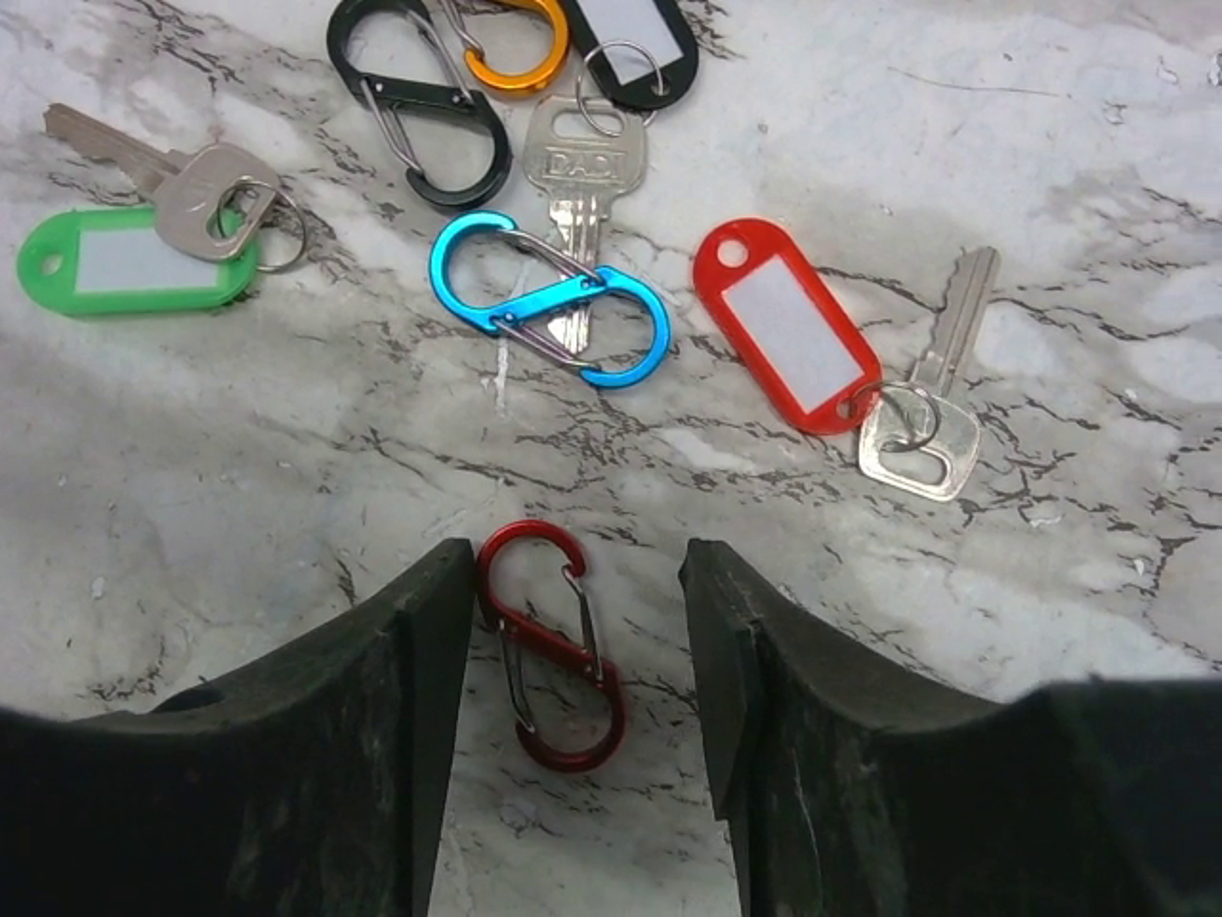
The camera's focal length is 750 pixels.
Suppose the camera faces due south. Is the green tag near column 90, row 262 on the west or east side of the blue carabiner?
east
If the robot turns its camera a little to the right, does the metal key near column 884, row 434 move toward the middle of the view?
yes
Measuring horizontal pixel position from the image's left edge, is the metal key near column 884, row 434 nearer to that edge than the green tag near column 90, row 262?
no
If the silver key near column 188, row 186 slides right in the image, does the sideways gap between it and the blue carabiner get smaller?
yes
